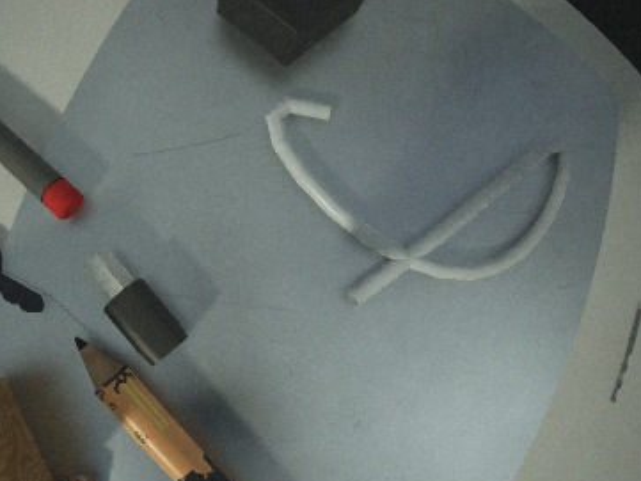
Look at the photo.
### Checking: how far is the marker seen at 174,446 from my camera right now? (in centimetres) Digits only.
12.0

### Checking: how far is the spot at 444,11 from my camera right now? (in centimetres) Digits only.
18.1

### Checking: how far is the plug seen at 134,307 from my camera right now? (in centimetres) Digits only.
12.2

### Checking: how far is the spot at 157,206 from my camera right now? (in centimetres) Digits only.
14.0

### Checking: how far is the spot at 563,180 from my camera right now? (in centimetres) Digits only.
18.0

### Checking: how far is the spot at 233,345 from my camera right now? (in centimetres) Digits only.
14.2

